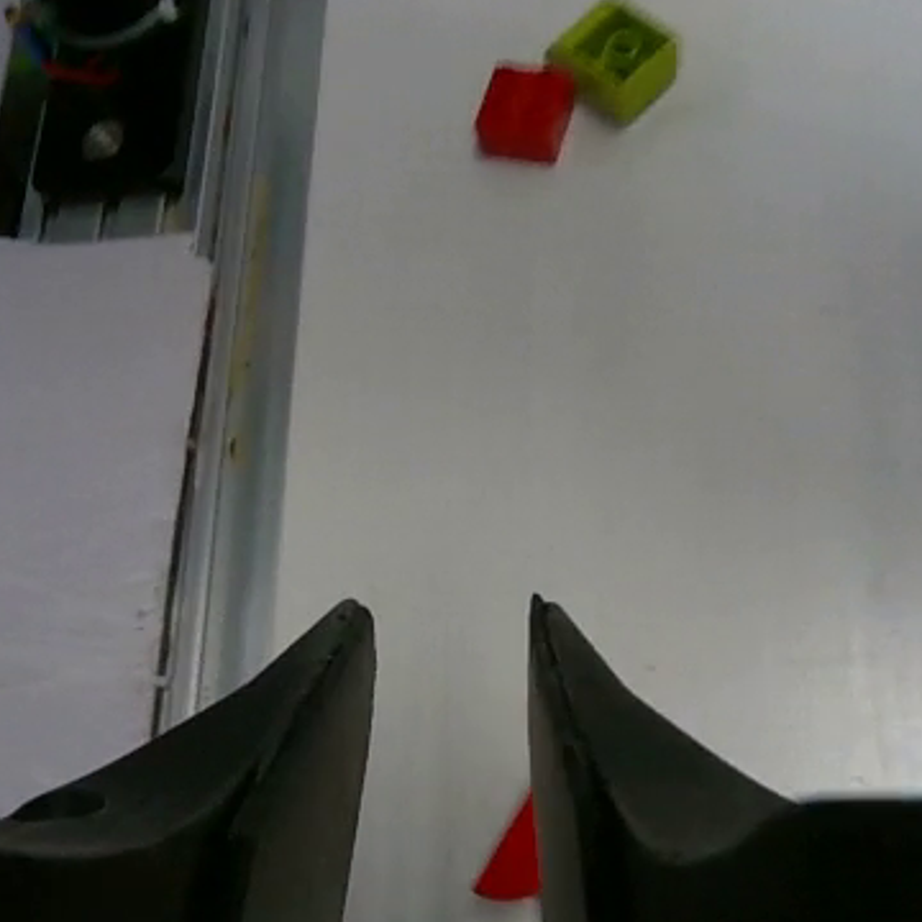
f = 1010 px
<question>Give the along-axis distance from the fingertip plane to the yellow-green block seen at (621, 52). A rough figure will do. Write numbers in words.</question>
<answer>Twelve inches.</answer>
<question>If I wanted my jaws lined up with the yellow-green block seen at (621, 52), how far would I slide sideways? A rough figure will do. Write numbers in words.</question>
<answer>Right: two inches.</answer>
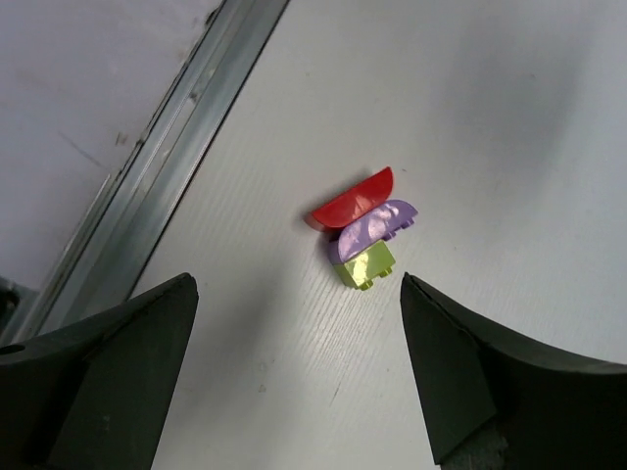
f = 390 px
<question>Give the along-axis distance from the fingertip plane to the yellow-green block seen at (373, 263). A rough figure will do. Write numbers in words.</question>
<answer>Three inches.</answer>
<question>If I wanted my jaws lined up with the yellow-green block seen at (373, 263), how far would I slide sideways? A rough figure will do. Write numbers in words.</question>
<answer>Right: two inches.</answer>
